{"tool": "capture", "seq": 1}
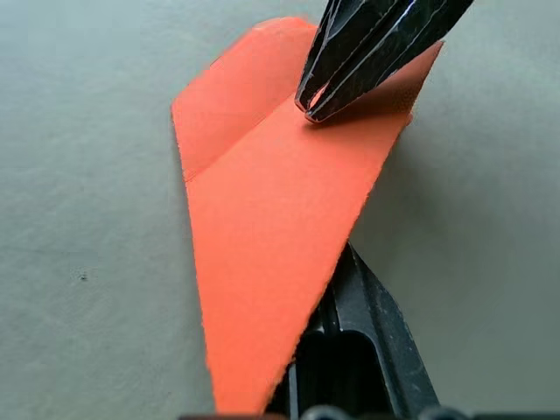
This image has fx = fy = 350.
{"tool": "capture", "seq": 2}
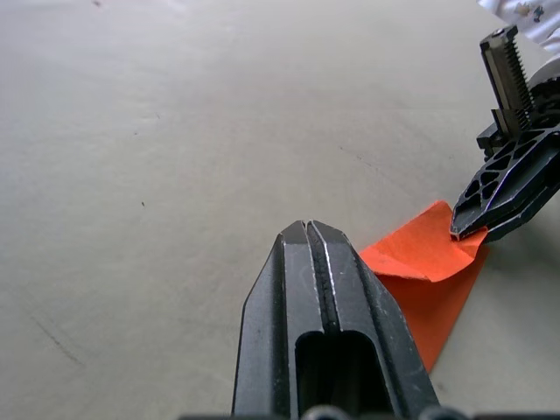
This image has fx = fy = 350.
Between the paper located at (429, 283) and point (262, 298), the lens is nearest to point (262, 298).
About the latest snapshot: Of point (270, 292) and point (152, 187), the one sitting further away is point (152, 187).
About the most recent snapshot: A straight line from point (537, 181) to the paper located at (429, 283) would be 7.3 cm long.
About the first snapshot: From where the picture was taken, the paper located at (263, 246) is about 7.7 cm away.
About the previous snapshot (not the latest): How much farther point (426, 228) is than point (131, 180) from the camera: 2.4 cm.
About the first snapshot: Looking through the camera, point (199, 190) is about 10.6 cm away.
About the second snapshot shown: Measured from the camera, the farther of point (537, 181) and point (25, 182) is point (537, 181).
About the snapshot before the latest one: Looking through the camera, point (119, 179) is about 10.6 cm away.
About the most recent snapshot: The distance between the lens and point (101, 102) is 16.3 cm.
